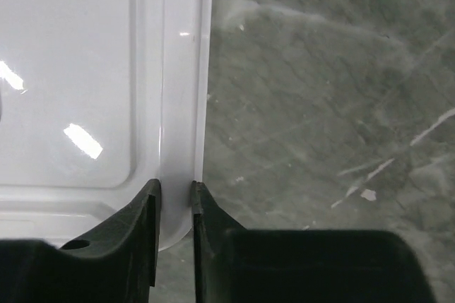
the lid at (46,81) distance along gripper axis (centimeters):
3.8
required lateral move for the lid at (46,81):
left
